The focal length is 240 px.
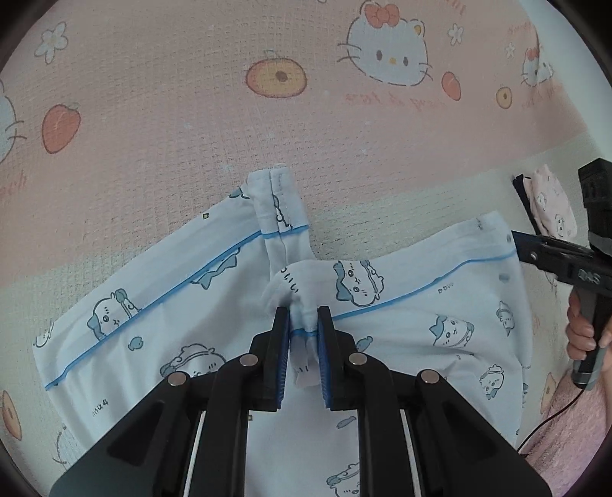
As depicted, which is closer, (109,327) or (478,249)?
(109,327)

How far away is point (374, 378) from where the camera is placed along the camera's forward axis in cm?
7.3

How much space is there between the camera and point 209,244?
15.1 cm

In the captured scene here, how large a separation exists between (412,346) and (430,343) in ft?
0.057

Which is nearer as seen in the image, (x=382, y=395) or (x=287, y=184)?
(x=382, y=395)

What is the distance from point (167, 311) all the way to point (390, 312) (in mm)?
160

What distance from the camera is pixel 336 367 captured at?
8.4cm

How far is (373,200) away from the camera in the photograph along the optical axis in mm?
206

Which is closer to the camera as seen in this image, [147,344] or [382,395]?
[382,395]

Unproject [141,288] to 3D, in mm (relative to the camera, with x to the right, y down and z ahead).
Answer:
(-114, 23, 134)

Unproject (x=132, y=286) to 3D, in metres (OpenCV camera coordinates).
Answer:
(-0.121, 0.022, 0.132)

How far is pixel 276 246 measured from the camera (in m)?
0.151

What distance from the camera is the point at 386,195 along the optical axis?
8.28 inches

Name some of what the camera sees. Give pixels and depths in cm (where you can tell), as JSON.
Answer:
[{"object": "pale blue pyjama garment", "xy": [420, 324]}, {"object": "narrow sleeve-like strip", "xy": [281, 213], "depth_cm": 15.2}, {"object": "folded pink garment", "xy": [551, 207]}]

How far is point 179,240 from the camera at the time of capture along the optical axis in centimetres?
14.6

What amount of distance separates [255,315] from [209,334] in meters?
0.034

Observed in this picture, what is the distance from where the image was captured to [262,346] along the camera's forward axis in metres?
0.097

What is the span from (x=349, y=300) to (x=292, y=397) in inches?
3.08
